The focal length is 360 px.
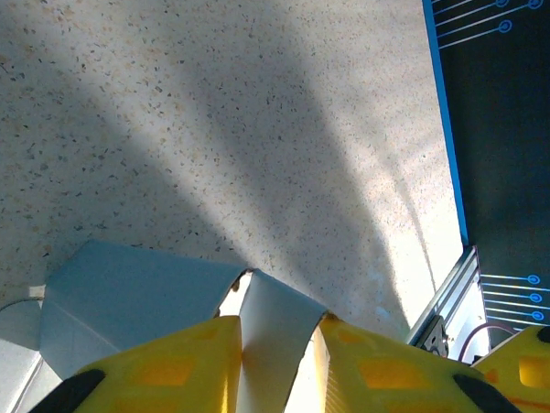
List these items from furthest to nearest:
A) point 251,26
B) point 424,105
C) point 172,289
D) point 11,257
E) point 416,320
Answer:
1. point 424,105
2. point 416,320
3. point 251,26
4. point 11,257
5. point 172,289

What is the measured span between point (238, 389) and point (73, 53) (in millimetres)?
190

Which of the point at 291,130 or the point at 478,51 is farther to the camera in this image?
the point at 478,51

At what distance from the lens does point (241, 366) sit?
0.309 feet

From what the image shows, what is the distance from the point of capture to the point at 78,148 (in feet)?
0.62

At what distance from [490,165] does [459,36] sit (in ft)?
0.73

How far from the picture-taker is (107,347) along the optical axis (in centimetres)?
13.4

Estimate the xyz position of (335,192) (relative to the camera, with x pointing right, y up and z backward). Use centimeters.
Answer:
(6.1, 1.4, -36.0)

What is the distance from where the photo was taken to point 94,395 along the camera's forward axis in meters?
0.06

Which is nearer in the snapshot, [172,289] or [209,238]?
[172,289]

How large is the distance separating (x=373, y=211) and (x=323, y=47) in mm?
187

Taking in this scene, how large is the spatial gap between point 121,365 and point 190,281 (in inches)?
3.14

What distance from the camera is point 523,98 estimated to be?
21.81 inches

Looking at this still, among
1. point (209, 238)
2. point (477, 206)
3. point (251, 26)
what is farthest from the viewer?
point (477, 206)

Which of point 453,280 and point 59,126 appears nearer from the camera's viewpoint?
point 59,126

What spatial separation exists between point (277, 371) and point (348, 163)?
1.010 ft

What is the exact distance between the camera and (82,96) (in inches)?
7.57

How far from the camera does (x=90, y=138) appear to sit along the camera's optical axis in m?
0.19

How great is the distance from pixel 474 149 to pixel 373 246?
351 millimetres

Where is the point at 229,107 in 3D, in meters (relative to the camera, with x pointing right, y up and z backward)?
(-0.034, 0.074, -0.265)

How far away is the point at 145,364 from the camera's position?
0.07m

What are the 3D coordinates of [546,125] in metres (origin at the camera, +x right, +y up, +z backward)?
(0.419, 0.124, -0.546)

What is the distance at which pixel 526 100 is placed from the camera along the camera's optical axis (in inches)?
21.75
